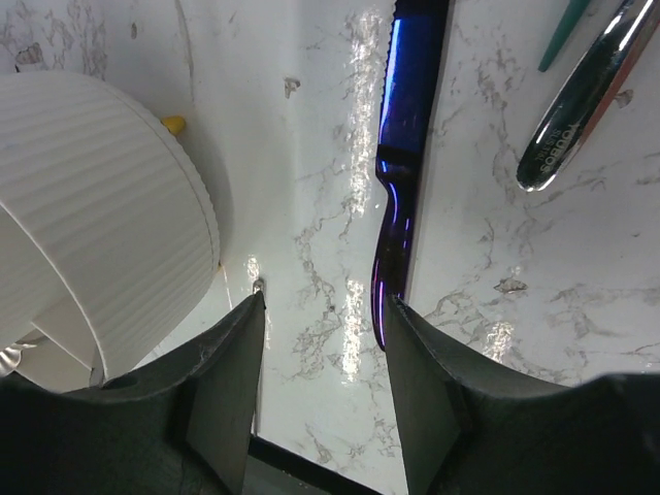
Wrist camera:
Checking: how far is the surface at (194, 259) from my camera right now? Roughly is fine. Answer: Approximately 19 cm.
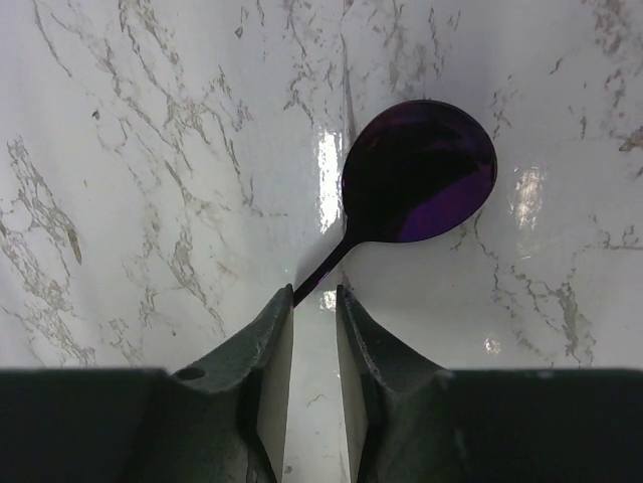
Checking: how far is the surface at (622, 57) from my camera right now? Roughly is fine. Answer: Approximately 10 cm.
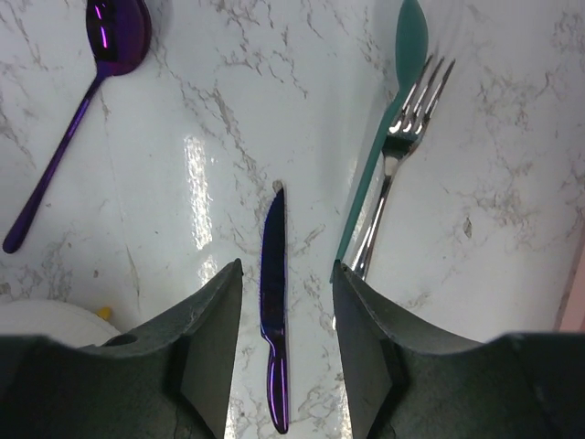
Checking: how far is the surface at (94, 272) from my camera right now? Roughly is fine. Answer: Approximately 27 cm.
